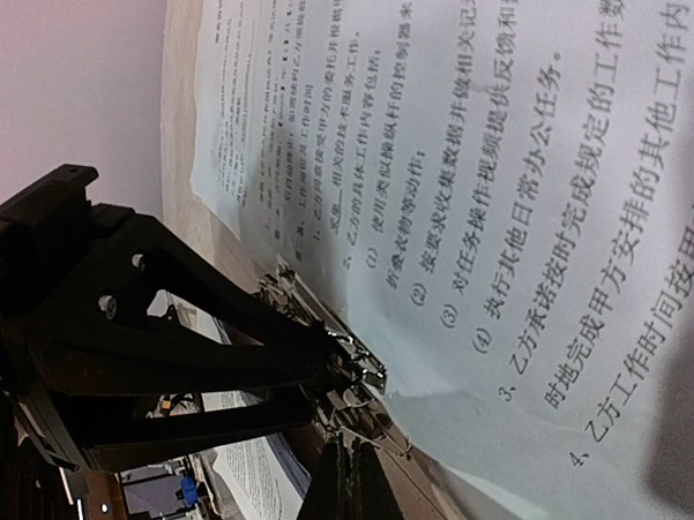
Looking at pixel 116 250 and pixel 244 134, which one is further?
pixel 244 134

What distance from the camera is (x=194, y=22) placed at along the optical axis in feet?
0.742

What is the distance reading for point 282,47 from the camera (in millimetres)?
121

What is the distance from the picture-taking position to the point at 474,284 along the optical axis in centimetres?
6.9

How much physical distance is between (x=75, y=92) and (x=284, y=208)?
1.830ft

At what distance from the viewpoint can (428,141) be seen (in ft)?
0.245

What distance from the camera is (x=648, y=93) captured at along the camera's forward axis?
1.48 inches

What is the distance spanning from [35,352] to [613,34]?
134 mm

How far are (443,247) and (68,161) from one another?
639 millimetres

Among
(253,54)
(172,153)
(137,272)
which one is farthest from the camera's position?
(172,153)

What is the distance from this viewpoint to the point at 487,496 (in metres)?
0.072

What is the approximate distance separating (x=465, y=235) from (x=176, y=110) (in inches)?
12.62

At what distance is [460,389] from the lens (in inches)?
2.96

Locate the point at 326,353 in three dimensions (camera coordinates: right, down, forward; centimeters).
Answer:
(-0.6, 2.9, 12.0)

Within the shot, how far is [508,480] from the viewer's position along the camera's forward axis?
67 mm

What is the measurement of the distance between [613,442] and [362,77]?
93mm

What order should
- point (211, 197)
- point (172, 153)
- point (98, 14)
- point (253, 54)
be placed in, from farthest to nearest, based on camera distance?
point (98, 14) → point (172, 153) → point (211, 197) → point (253, 54)

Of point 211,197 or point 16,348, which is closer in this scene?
point 16,348

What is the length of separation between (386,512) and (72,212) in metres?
0.126

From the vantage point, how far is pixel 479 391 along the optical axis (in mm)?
71

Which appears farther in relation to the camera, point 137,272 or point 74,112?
point 74,112

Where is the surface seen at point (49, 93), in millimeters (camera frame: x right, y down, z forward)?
(-448, -249, 438)

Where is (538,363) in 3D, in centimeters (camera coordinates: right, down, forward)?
(3.3, 1.8, 6.0)
